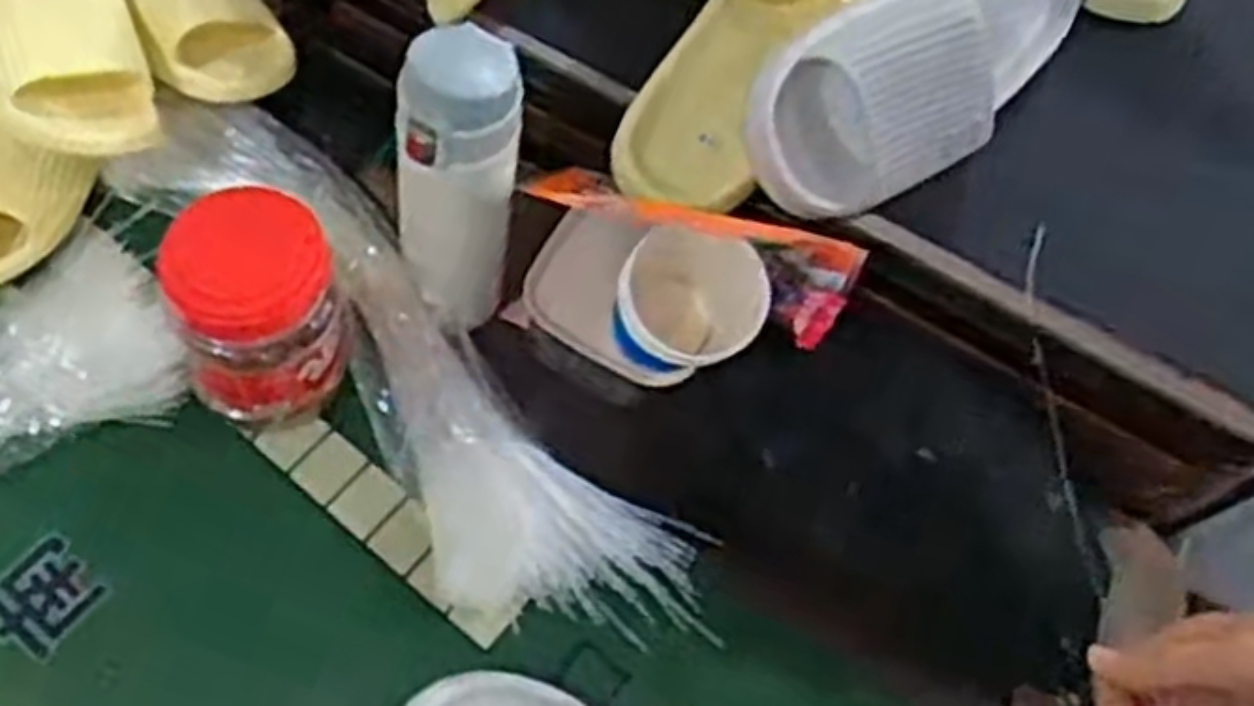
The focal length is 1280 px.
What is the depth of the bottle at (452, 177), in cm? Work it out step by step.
Edges: (460, 24), (460, 331)
Actual size ≈ 16.8 cm
Size in pixels = 331 - 24 = 307 px
Distance from the camera = focal length × actual size / size in pixels = 1280 × 16.8 / 307 = 70.0 cm
